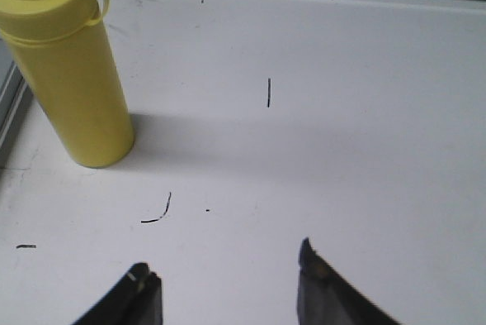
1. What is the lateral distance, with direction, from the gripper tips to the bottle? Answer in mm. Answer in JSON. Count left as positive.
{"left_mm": 101}
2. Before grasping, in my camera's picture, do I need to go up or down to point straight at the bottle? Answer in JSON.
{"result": "up"}
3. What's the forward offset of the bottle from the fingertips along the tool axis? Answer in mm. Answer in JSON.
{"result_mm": 154}
